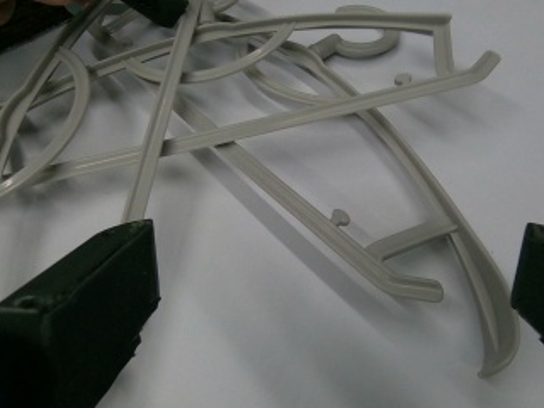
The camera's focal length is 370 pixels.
Operator: What's the camera depth reading for pixel (133, 55)? Roughly is fine.
Robot: 0.26 m
Operator: From this vantage point, how far off is pixel (458, 209)? Roughly is fine.
Robot: 0.19 m
Operator: Is the camera closer to pixel (128, 155) than to pixel (145, 283)? Return a boolean.
Robot: False
Operator: what depth is pixel (325, 150) at
Roughly is fine.
Robot: 0.24 m
Operator: I'd like the distance from the camera to pixel (524, 306). Roughly is fine.
Robot: 0.08 m
Operator: How much distance lies between pixel (325, 150) and pixel (458, 209), point to point? Roughly is fine.
Robot: 0.09 m
Operator: From this vantage point, how far off is pixel (201, 323)? Roughly is fine.
Robot: 0.19 m
